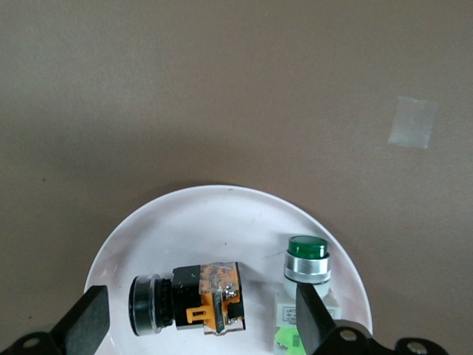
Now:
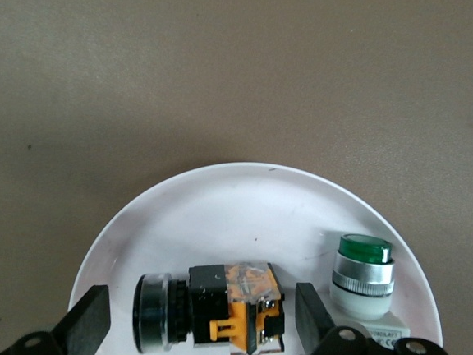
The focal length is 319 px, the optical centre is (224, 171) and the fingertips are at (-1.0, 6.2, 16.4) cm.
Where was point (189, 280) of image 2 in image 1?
[173, 278]
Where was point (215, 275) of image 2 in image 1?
[192, 273]
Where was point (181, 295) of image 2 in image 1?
[165, 290]
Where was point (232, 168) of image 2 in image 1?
[201, 190]
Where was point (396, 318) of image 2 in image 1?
[332, 300]
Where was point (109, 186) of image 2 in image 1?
[113, 201]
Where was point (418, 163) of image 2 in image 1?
[350, 175]
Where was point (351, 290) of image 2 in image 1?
[297, 281]
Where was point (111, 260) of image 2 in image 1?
[113, 266]
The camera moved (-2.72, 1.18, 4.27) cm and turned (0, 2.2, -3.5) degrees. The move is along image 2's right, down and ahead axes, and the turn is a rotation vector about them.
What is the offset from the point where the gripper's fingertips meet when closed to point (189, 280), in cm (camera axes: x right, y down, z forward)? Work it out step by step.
Same point in image 1: (173, 278)
Lens distortion: small
With the camera's turn undone = (173, 278) rotated by (0, -2.2, 3.5) degrees = (154, 275)
Disparity in x = 154 − 189 = -35 px
Pixels from centre = 154 − 224 = -70 px
Depth = (focal length × move right − pixels from centre × move ahead) / disparity = (319 × (-2.72) − (-70) × 4.27) / (-35) = (-867.68 − (-298.9)) / (-35) = -568.78 / (-35) = 16.3 cm
Right of the camera = (x − centre x) × depth / focal length = (189 − 224) × 16.3 / 319 = -1.8 cm
Down from the camera = (y − centre y) × depth / focal length = (280 − 171) × 16.3 / 319 = 5.6 cm
Offset = (right, down, depth) − fingertips = (-1.8, 5.6, 16.3) − (-1.0, 6.2, 16.4) = (-0.8, -0.6, -0.1) cm
Is that point where the fingertips would close? yes
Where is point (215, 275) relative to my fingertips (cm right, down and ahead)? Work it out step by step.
Same point in image 1: (192, 273)
Lens distortion: small
With the camera's turn undone = (192, 273) rotated by (0, -2.2, 3.5) degrees = (173, 271)
Disparity in x = 173 − 215 = -42 px
Pixels from centre = 173 − 224 = -51 px
Depth = (focal length × move right − pixels from centre × move ahead) / disparity = (319 × (-2.72) − (-51) × 4.27) / (-42) = (-867.68 − (-217.77)) / (-42) = -649.91 / (-42) = 15.5 cm
Right of the camera = (x − centre x) × depth / focal length = (215 − 224) × 15.5 / 319 = -0.4 cm
Down from the camera = (y − centre y) × depth / focal length = (275 − 171) × 15.5 / 319 = 5.1 cm
Offset = (right, down, depth) − fingertips = (-0.4, 5.1, 15.5) − (-1.0, 6.2, 16.4) = (0.6, -1.1, -0.9) cm
Is that point where the fingertips would close? maybe
